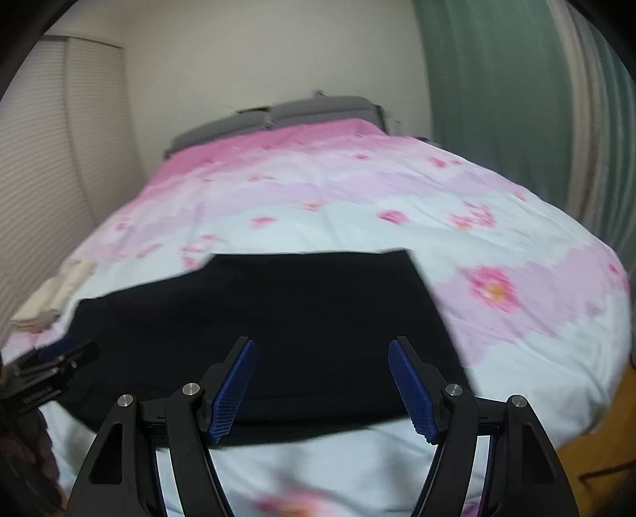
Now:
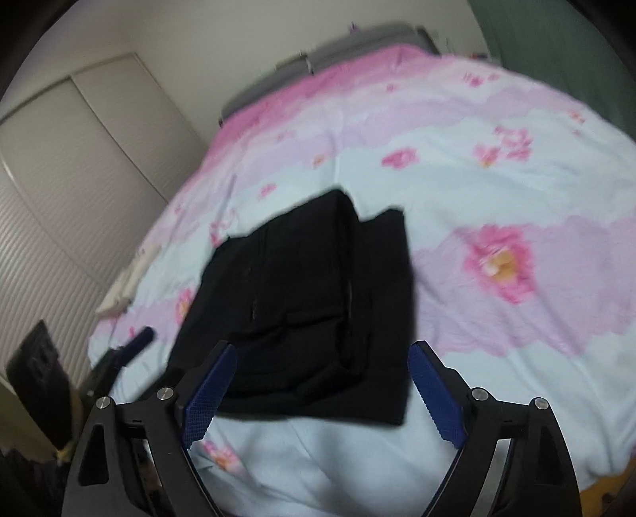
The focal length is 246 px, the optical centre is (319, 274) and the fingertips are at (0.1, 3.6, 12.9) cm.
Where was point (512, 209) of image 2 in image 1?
[491, 257]
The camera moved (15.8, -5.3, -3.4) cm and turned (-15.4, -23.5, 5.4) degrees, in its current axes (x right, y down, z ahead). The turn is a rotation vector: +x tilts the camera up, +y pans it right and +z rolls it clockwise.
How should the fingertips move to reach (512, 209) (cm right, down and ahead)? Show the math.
Match in image 1: (491, 257)
Lens distortion: too large to triangulate
Estimated depth ≈ 19.7 cm
Right of the camera ≈ 20.7 cm
Down from the camera ≈ -7.0 cm
From the fingertips = (right, down, depth) - fingertips = (20.7, -7.0, 19.7) - (0.1, 3.6, 12.9) = (20.6, -10.6, 6.8) cm
Would the fingertips close on that exact spot? no
